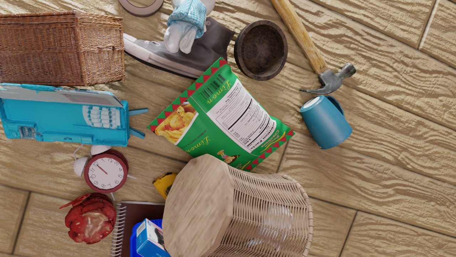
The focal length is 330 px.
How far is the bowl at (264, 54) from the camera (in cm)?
69.3
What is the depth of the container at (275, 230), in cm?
73.7
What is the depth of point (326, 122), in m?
0.710
